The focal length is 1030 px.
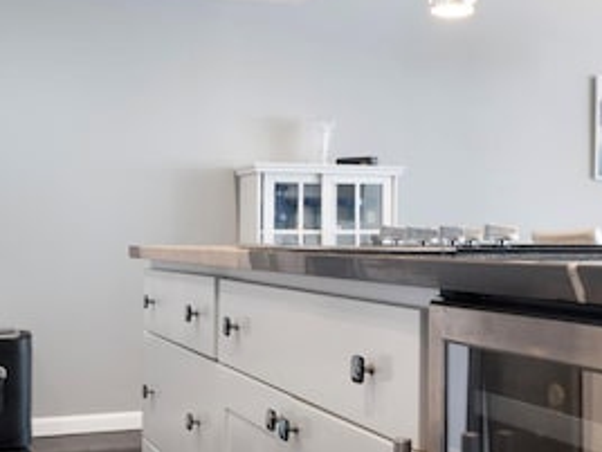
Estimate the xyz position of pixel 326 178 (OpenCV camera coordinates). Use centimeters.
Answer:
(13, -24, 515)

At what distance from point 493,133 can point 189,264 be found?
390 cm

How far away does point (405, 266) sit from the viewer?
1.13 m

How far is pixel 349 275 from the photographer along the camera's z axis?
1272 millimetres

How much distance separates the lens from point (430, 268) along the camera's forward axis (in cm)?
108

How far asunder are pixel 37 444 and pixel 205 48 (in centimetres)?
211

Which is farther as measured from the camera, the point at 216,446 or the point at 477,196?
the point at 477,196

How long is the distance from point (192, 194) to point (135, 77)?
0.64m

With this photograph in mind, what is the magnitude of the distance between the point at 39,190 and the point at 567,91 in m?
3.01

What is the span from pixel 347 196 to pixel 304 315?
12.3 ft

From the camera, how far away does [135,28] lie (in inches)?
203

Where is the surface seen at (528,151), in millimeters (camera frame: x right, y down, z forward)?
(1306, -423, 5829)

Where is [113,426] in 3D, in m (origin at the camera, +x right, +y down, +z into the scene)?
(-0.92, 0.99, 5.07)

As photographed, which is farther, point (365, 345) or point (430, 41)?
point (430, 41)

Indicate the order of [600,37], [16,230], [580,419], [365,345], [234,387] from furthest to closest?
[600,37] > [16,230] > [234,387] > [365,345] > [580,419]

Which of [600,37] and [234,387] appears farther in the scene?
[600,37]

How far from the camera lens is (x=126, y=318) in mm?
5122

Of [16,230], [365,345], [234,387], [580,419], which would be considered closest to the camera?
[580,419]

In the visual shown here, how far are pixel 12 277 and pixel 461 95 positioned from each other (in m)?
2.58

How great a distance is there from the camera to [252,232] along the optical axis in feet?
16.8

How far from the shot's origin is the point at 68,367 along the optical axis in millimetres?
5029

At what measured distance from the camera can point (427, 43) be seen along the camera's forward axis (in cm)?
564

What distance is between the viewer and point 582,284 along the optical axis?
829 mm
